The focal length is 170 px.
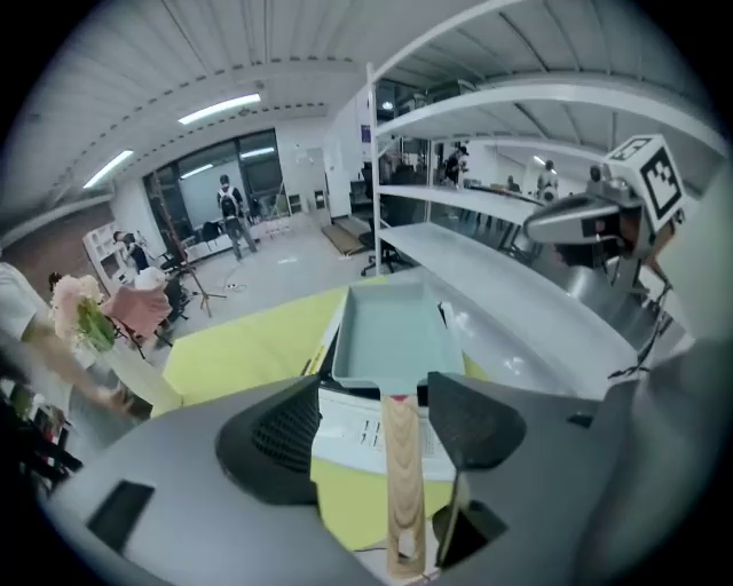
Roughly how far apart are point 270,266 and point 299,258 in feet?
1.599

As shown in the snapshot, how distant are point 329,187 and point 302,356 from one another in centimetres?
413.2

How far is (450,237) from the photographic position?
4.352ft

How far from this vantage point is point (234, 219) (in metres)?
2.467

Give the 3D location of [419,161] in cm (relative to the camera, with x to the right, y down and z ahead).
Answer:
(160.1, -422.9, 471.8)

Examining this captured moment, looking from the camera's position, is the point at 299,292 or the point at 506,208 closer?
the point at 506,208

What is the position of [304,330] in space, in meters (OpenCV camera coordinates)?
(-0.176, 0.102, 0.439)

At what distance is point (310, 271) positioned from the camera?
2.334 metres

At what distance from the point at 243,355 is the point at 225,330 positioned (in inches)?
6.25

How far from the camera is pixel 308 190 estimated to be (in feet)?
11.137

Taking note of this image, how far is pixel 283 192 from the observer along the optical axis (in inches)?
139.45

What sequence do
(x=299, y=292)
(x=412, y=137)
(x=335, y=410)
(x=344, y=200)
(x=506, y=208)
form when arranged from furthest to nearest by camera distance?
(x=344, y=200) > (x=299, y=292) > (x=412, y=137) > (x=506, y=208) > (x=335, y=410)

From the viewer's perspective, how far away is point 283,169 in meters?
2.967

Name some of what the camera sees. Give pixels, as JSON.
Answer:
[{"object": "handle", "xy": [401, 482]}]

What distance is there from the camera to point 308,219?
12.290 feet

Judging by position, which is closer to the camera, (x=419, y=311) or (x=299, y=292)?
(x=419, y=311)

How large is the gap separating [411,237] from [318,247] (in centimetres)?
212.8

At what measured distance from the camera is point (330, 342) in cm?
31.0
